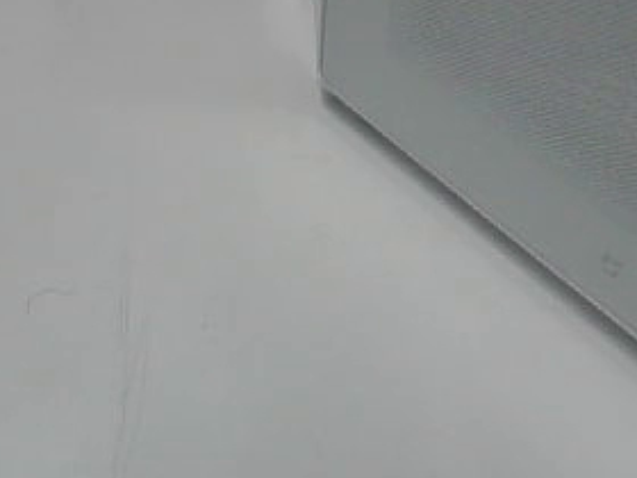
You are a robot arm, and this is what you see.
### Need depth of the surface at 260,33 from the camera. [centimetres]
59.0 centimetres

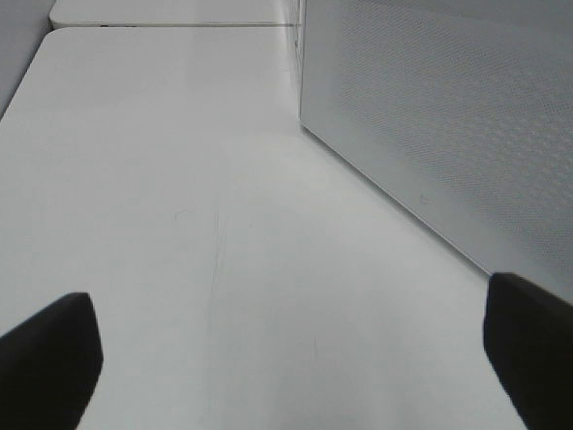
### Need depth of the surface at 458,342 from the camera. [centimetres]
38.5 centimetres

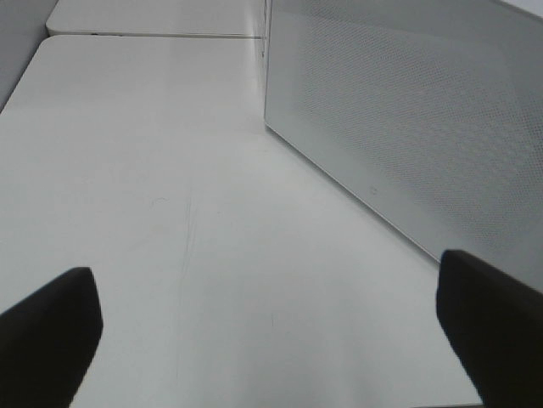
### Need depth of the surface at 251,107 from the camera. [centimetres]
58.3 centimetres

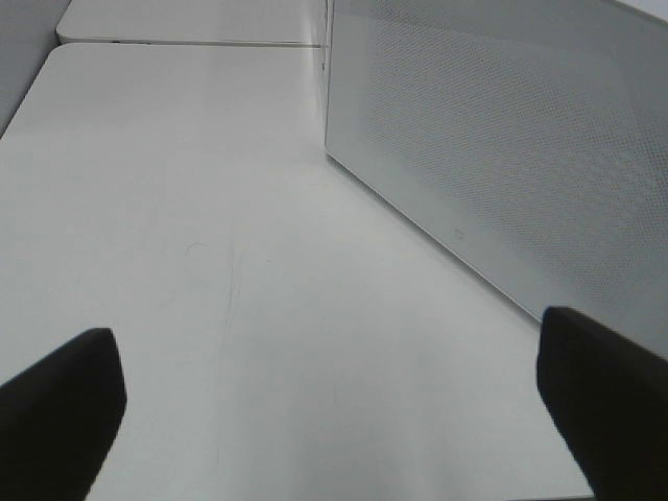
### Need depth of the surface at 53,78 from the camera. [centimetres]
62.8 centimetres

